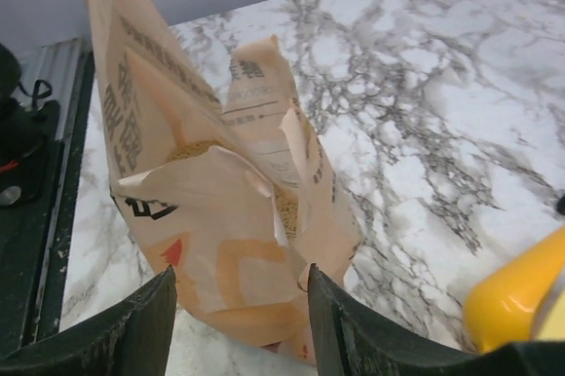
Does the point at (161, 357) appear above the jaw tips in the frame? No.
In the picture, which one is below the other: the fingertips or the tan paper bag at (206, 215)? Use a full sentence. In the picture, the fingertips are below the tan paper bag at (206, 215).
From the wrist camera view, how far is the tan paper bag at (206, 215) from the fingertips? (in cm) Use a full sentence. The tan paper bag at (206, 215) is located 4.7 centimetres from the end effector's fingertips.
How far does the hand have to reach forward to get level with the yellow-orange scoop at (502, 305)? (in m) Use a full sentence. Looking down the gripper's axis, the fingertips are behind the yellow-orange scoop at (502, 305) by 0.038 metres.
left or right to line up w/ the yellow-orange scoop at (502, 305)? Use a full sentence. The yellow-orange scoop at (502, 305) is positioned to the gripper's right.
